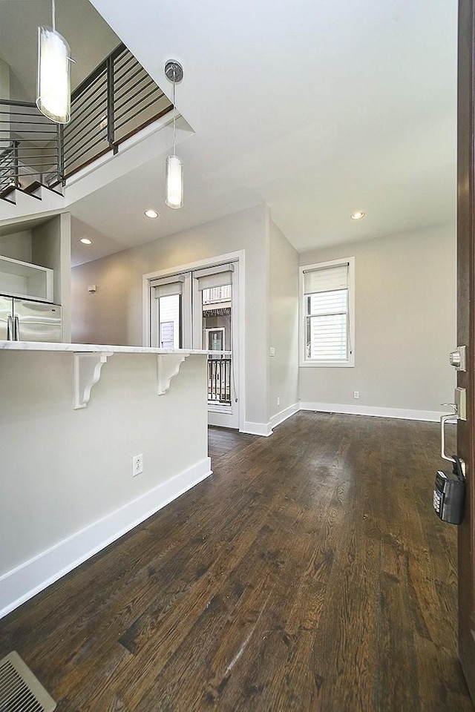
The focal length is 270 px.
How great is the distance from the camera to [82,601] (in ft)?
3.50

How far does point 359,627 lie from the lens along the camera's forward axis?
37.9 inches

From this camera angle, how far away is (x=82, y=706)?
2.39 feet

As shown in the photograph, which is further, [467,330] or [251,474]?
[251,474]

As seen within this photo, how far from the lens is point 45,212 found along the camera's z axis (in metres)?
3.29

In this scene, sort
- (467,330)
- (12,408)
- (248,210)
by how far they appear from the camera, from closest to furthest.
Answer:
1. (467,330)
2. (12,408)
3. (248,210)

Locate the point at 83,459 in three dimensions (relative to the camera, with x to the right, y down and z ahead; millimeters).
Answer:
(-741, 498, 1282)

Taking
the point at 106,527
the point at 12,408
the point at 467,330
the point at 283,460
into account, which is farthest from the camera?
the point at 283,460

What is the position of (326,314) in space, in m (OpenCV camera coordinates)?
(1.63, -0.76, 4.91)

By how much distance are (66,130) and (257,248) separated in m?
3.40

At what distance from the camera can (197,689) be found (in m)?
0.77

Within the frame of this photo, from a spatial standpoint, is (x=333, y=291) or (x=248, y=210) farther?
(x=333, y=291)

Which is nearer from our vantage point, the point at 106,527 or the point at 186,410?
the point at 106,527

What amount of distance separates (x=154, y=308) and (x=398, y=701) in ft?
15.0

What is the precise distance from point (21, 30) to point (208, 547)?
5.56 meters

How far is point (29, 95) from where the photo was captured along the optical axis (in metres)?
4.14

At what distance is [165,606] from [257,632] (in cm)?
36

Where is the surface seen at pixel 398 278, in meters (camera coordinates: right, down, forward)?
(2.59, -1.24, 4.27)

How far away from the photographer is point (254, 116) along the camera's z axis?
2.18 meters

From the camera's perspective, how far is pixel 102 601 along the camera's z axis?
41.8 inches

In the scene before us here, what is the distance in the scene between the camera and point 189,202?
11.0 feet

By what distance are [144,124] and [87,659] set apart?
3.59m

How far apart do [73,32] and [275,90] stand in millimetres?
3019
